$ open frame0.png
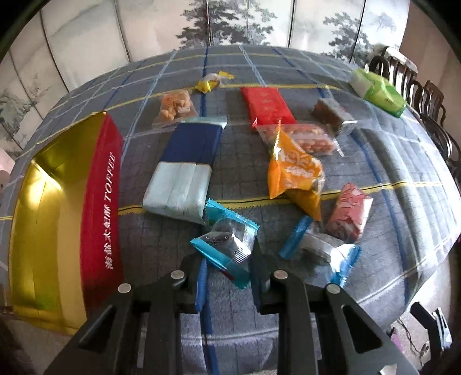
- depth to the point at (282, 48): 43.3 cm
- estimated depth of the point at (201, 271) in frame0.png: 8.4 cm
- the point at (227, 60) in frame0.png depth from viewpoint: 33.7 cm
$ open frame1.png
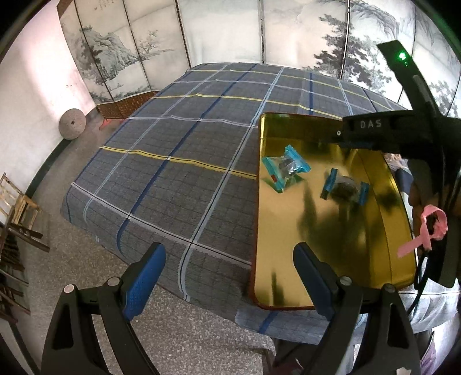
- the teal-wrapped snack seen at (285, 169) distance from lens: 20.4 cm
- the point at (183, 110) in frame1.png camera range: 35.3 cm
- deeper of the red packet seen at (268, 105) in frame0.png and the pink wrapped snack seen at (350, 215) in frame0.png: The red packet
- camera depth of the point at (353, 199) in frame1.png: 19.0 cm
